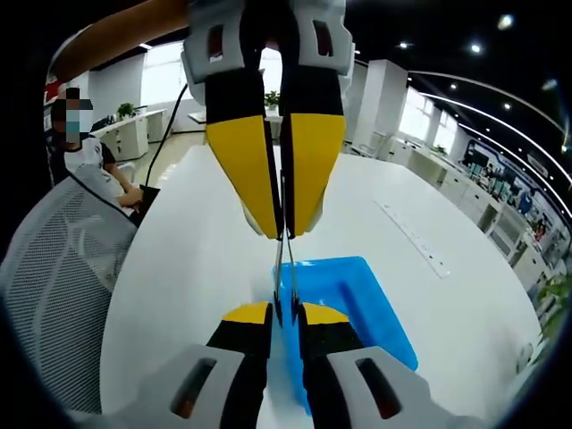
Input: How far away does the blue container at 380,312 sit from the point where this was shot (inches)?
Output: 7.2 inches
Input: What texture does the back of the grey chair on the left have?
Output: It has a fine mesh texture.
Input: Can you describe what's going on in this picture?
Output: Two grippers face each other with thin metal pieces between them, above a white table with a blue tray on it, in a bright office.
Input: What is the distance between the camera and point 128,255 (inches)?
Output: 8.8 inches
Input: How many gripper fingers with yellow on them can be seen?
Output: Four fingers
